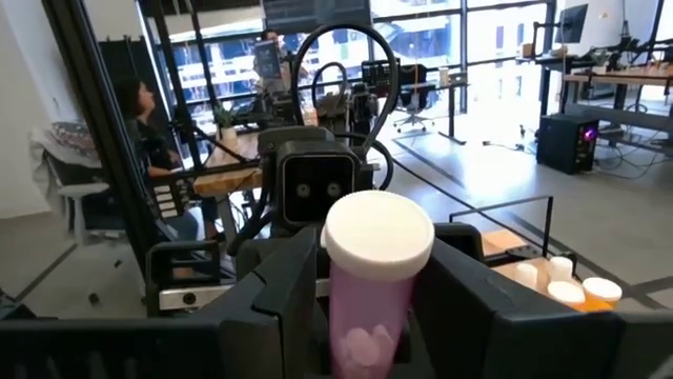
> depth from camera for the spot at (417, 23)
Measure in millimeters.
around 4555 mm
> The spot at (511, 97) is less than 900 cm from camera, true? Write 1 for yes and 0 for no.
1
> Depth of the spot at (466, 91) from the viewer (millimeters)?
around 4623 mm
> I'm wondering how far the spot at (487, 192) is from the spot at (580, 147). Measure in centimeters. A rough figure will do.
around 93 cm
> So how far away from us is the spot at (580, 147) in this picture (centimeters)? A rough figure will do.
around 302 cm
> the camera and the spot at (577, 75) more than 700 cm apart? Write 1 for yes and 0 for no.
0
